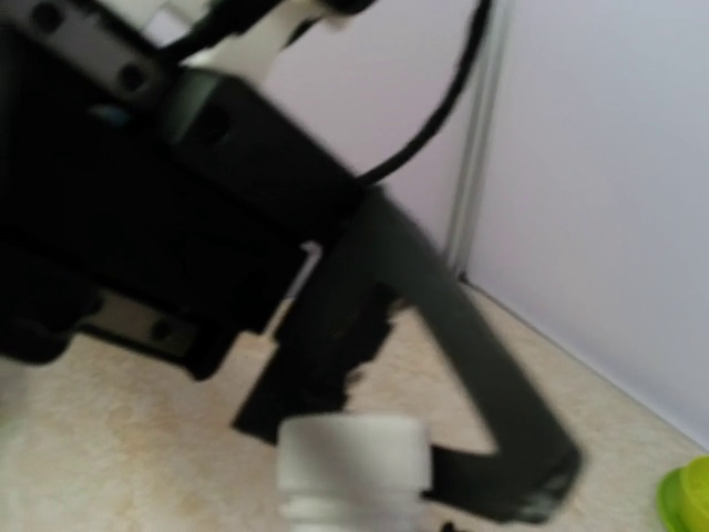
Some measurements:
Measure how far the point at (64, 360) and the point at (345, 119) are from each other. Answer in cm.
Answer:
roughly 48.5 cm
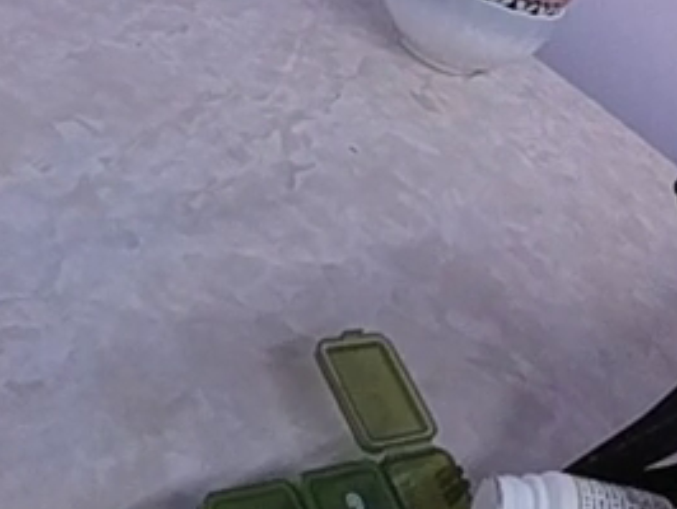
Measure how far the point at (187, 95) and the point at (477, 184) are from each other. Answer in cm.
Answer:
roughly 15.3 cm
